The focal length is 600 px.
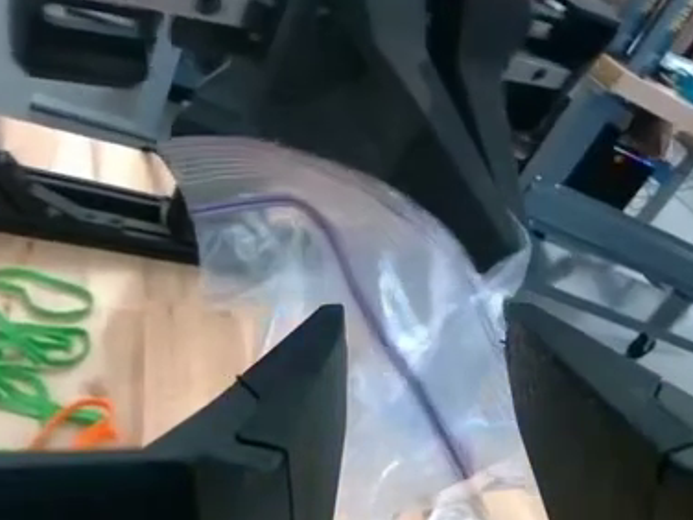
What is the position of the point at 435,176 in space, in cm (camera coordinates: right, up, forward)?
(2.0, 1.9, 13.5)

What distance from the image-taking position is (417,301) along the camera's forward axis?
5.37 inches

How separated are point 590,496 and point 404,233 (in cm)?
7.6

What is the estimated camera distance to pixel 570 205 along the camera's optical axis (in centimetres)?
134.2

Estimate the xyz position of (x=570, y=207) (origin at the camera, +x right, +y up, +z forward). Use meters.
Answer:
(0.516, 0.121, 1.344)

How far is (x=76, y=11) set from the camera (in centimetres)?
14.3

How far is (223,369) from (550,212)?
1.058 metres

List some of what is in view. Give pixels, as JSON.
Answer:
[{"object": "clear plastic bag", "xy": [378, 303]}]

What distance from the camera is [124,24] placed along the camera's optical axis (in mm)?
150

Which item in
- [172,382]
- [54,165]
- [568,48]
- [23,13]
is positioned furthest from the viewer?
[54,165]

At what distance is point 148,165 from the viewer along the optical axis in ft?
2.177

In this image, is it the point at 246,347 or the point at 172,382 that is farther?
the point at 246,347

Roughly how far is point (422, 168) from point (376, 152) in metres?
0.014

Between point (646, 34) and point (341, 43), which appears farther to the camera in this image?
point (646, 34)

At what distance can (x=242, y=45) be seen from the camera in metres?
0.157

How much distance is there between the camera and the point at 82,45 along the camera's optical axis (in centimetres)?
14.7

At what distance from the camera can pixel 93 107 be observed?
213.7 cm

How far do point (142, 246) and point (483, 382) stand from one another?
454 mm
